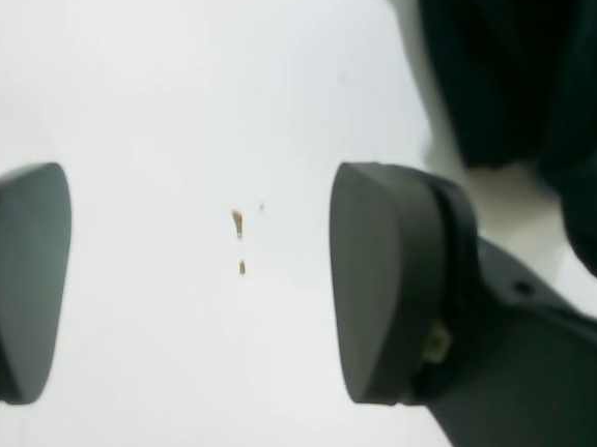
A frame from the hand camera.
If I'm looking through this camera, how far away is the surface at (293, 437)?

198 millimetres.

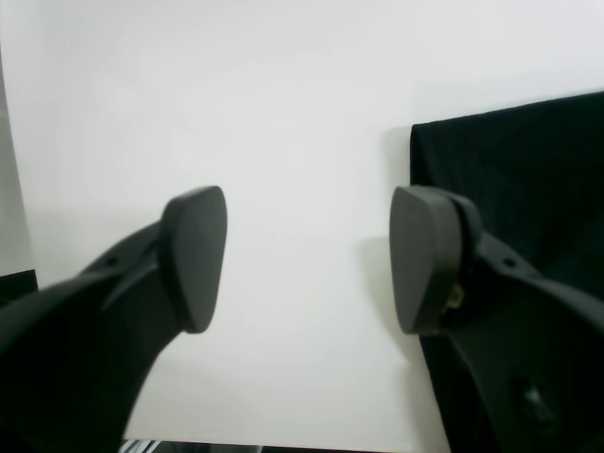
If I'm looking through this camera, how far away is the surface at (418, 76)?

225 millimetres.

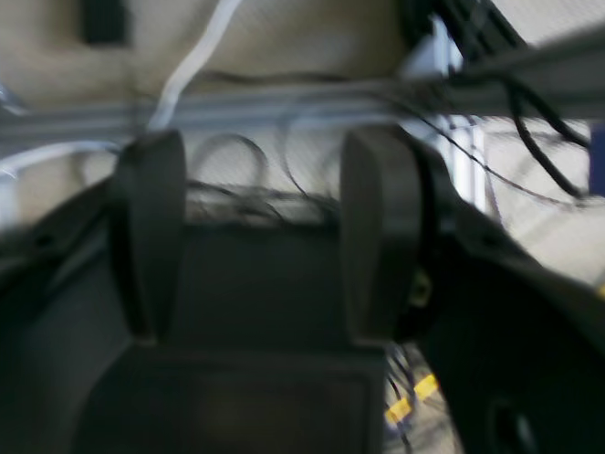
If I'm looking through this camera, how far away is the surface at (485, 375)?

82 millimetres.

